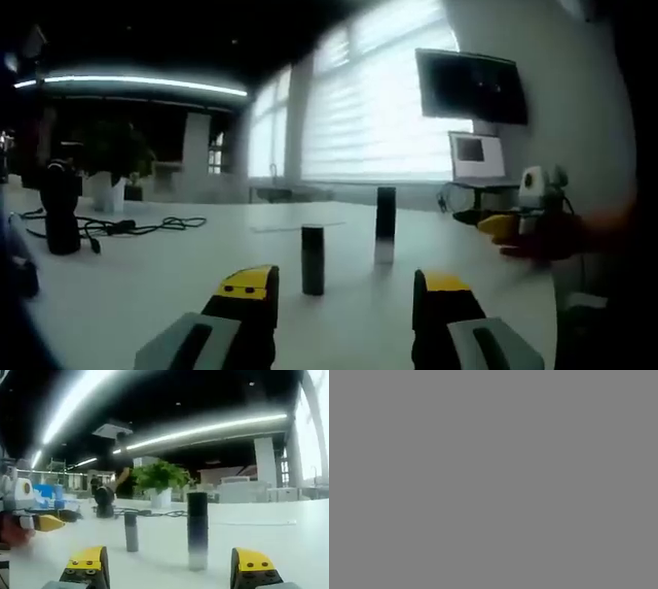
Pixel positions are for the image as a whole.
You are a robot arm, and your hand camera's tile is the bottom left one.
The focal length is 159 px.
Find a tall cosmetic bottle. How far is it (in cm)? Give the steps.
Location: (198, 531)
Opposite edges: (187, 531), (207, 531)
Size in the image = 207 - 187 = 20 px
True size ≈ 2.9 cm
Distance from the camera = focal length × true size / size in the image = 159 × 2.9 / 20 = 23.1 cm
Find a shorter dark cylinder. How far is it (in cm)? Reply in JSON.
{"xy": [131, 531], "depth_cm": 28.8}
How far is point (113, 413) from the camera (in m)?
3.13
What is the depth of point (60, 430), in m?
3.37
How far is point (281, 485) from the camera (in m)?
4.46
